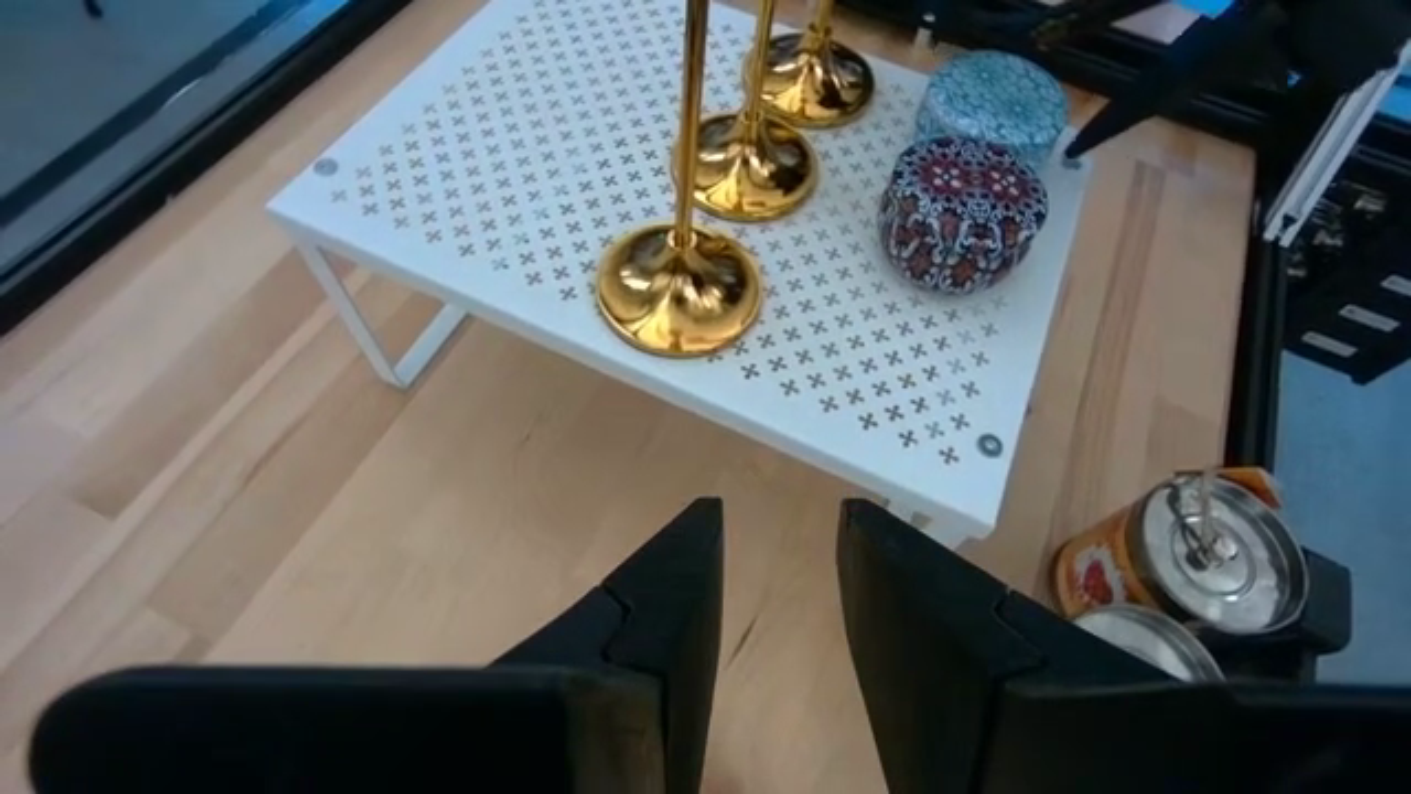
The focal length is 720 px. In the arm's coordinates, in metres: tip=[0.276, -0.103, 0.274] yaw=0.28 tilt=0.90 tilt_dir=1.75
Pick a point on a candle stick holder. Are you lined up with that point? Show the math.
Candle stick holder: at (677, 274)
Spot straight below the gripper: (663, 738)
Offset right in the image ≈ -0.011 m
Offset up in the image ≈ 0.146 m
Image right, in the arm's axes = (cos(yaw), sin(yaw)) = (cos(0.28), sin(0.28)) = (0.961, 0.276)
Image up, in the arm's axes = (-sin(yaw), cos(yaw)) = (-0.276, 0.961)
Move = offset right × image right + offset up × image up = -0.011 × (0.961, 0.276) + 0.146 × (-0.276, 0.961) = (-0.051, 0.137) m
New position = tip + move = (0.276, -0.103) + (-0.051, 0.137) = (0.225, 0.034) m
Length of the move = √((-0.051)² + 0.137²) = 0.146 m
Lined up (within 0.02 m)? 0.146 ≥ 0.02, so no
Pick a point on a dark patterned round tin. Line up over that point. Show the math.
Dark patterned round tin: at (962, 212)
Spot straight below the gripper: (663, 738)
Offset right in the image ≈ 0.094 m
Offset up in the image ≈ 0.161 m
Image right, in the arm's axes = (cos(yaw), sin(yaw)) = (cos(0.28), sin(0.28)) = (0.961, 0.276)
Image up, in the arm's axes = (-sin(yaw), cos(yaw)) = (-0.276, 0.961)
Move = offset right × image right + offset up × image up = 0.094 × (0.961, 0.276) + 0.161 × (-0.276, 0.961) = (0.046, 0.181) m
New position = tip + move = (0.276, -0.103) + (0.046, 0.181) = (0.322, 0.078) m
Length of the move = √(0.046² + 0.181²) = 0.187 m
Lined up before moving (within 0.02 m)? 0.187 ≥ 0.02, so no
